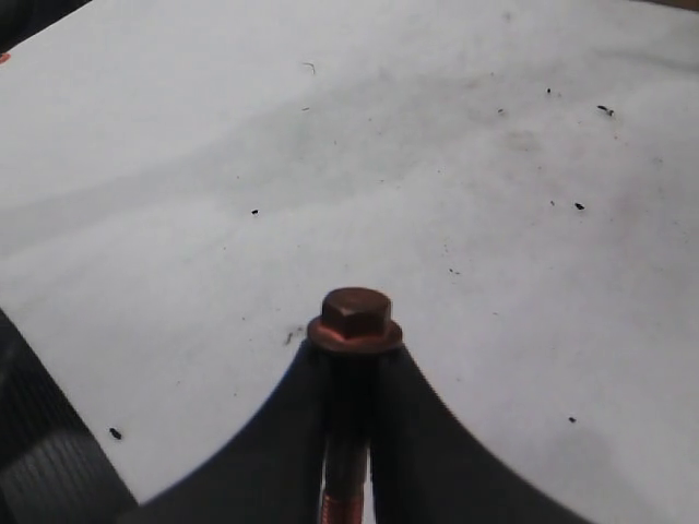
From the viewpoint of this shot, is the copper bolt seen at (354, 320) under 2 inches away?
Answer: nope
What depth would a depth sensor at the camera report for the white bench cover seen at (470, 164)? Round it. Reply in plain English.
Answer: 12 inches from the camera.
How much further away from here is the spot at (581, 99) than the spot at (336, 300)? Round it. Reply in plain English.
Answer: About 8 inches further away.
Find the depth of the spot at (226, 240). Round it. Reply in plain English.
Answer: 12 inches.
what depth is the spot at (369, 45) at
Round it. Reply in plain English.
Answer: I'd estimate 16 inches.
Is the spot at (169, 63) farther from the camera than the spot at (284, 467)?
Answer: yep
